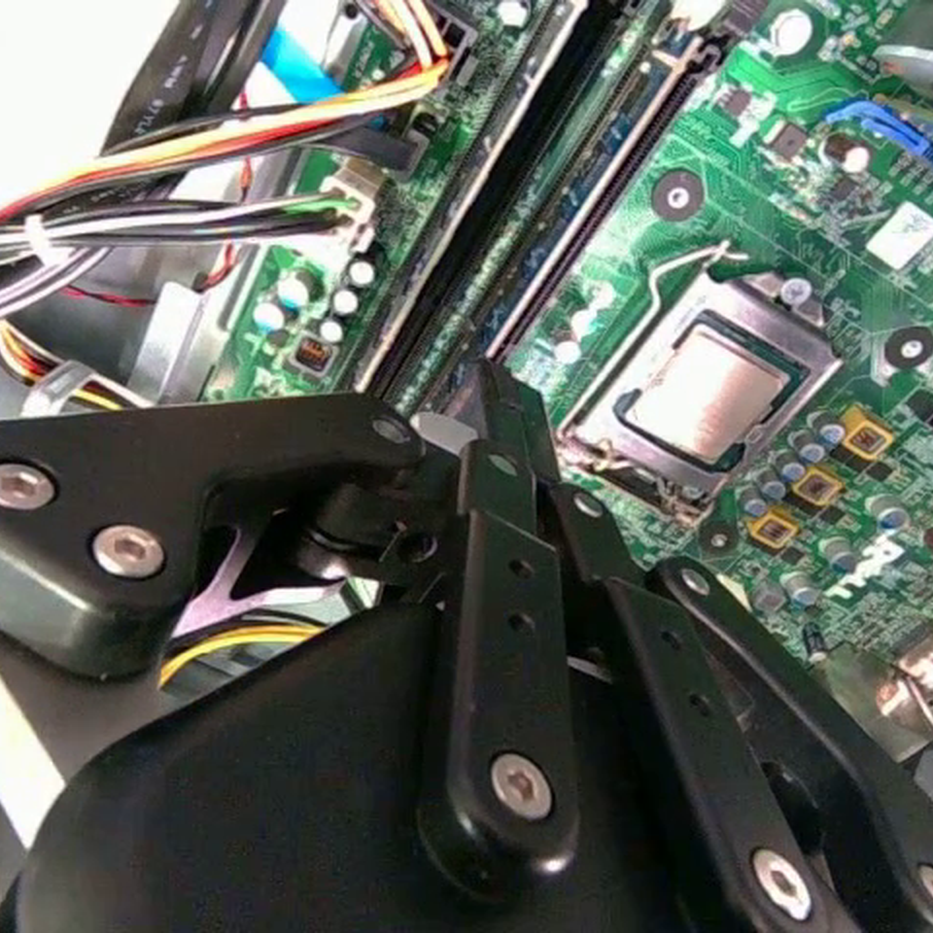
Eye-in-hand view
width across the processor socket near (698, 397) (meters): 0.066
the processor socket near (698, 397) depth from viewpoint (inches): 8.0
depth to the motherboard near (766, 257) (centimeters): 18.7
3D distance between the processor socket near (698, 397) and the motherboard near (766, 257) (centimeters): 3.8
